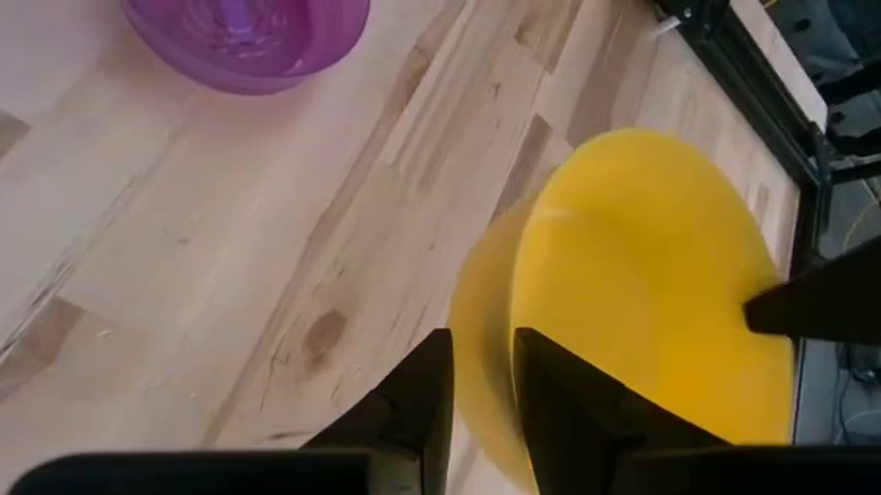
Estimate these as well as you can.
Follow the gripper's pointing line: does it get within 3 cm of the yellow bowl at 622,262? Reply YES or NO. NO
What's the horizontal offset of the purple bowl at 248,46 from the tool tip in this view? Answer in a sentence. I'd say 11.5 cm left.
3.9 cm forward along the gripper axis — would that still leave it short of the yellow bowl at 622,262? Reply YES or NO. YES
What is the depth gap between the gripper fingertips and the purple bowl at 248,46, along the approach direction only? Answer in a sentence. I'd say 18.2 cm.
In the wrist camera's image, what's the vertical gap between the purple bowl at 248,46 and the gripper's pointing direction? Answer in a sentence. Shift 7.7 cm up to line up.
